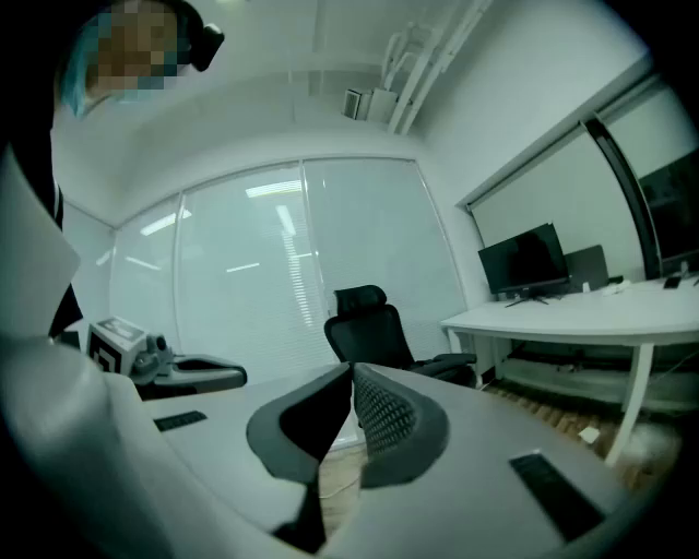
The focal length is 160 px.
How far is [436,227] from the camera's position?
1.519m

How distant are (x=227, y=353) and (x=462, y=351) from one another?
2.012m

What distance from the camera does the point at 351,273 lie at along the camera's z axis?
1280 mm

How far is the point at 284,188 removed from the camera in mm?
1313

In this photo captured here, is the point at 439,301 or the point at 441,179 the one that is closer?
the point at 439,301

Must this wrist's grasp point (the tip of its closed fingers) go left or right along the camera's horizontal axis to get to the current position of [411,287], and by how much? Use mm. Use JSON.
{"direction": "right", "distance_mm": 515}

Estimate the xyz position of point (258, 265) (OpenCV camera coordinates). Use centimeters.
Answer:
(-70.5, -12.6, 116.2)

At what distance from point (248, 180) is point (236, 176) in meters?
0.163

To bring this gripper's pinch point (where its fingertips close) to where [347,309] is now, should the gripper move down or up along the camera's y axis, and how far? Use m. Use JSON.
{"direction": "down", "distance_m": 0.105}

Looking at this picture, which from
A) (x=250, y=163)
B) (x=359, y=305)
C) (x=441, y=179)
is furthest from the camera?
(x=441, y=179)

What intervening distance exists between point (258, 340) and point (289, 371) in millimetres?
322

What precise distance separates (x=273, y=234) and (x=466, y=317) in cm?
171.9

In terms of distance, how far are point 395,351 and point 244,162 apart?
216.1 centimetres

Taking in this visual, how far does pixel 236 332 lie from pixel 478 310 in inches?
78.60

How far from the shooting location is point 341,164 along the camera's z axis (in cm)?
145.9

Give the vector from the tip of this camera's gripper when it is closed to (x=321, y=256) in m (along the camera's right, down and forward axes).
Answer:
(-0.221, -0.258, 1.157)

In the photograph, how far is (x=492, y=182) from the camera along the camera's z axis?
117.7cm

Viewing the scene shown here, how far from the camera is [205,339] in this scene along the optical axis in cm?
98.8

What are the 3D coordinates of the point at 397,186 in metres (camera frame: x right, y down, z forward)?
(0.470, -0.985, 1.523)

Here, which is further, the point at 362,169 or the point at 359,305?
the point at 362,169

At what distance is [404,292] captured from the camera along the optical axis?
1333 millimetres

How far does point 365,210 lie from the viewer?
1402 mm

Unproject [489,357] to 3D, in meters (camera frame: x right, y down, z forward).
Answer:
(1.483, 0.804, 1.373)

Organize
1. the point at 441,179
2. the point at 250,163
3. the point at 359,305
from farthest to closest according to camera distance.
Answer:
1. the point at 441,179
2. the point at 250,163
3. the point at 359,305

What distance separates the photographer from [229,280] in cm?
110.3

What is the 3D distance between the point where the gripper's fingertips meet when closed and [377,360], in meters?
0.948
